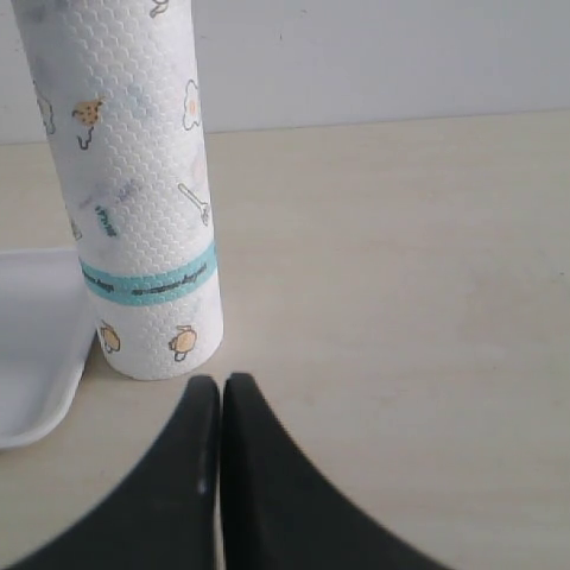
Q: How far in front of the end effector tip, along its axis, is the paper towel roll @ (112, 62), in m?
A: 0.170 m along the approach axis.
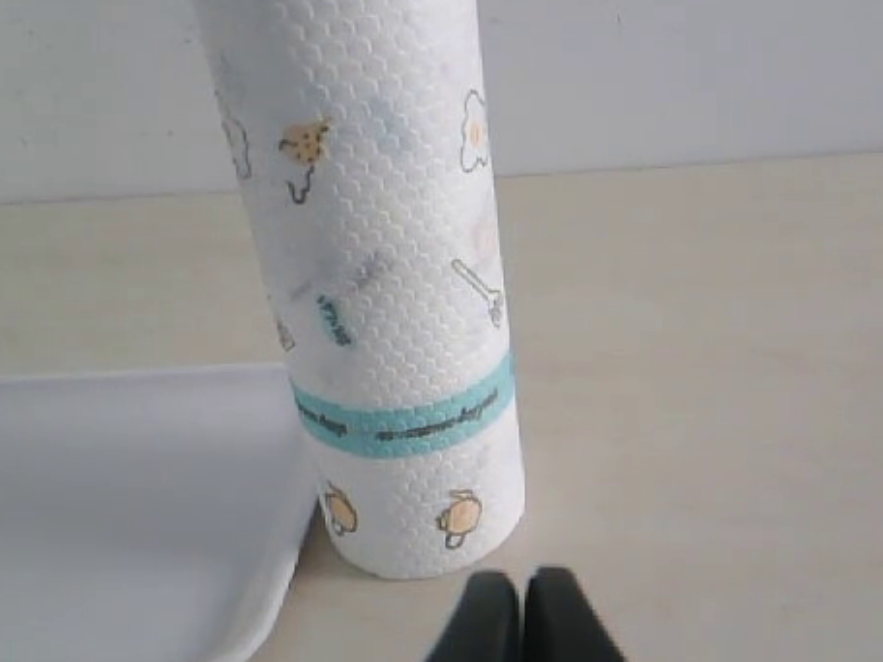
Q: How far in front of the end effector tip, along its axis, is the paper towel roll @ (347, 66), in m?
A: 0.171 m along the approach axis.
